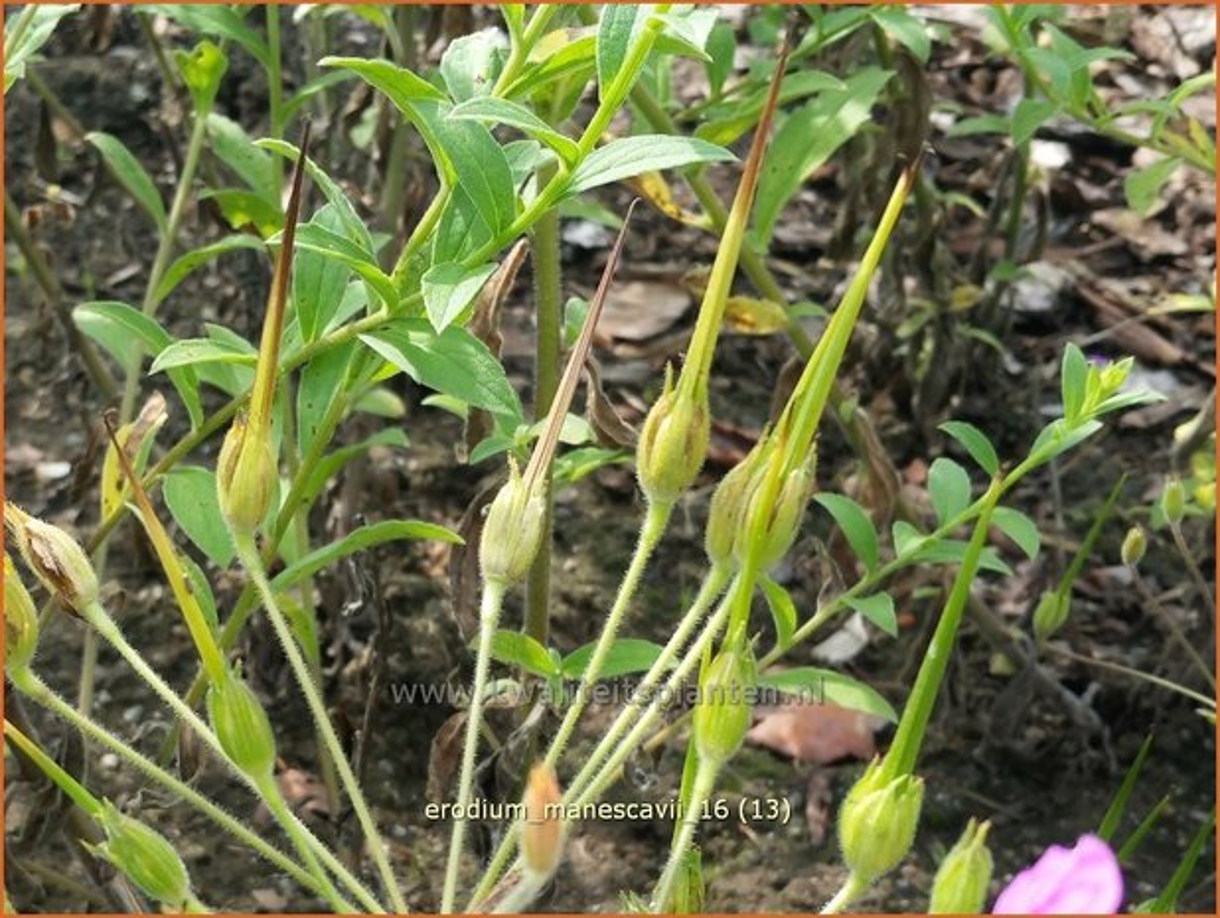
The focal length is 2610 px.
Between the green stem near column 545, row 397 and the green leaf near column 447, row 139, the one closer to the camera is the green leaf.
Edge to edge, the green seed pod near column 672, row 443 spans 0.006 meters.
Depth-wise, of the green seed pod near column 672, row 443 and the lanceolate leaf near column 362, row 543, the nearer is the green seed pod.
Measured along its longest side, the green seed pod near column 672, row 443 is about 0.012 meters.
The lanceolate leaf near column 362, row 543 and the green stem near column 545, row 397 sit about 0.040 meters from each other.
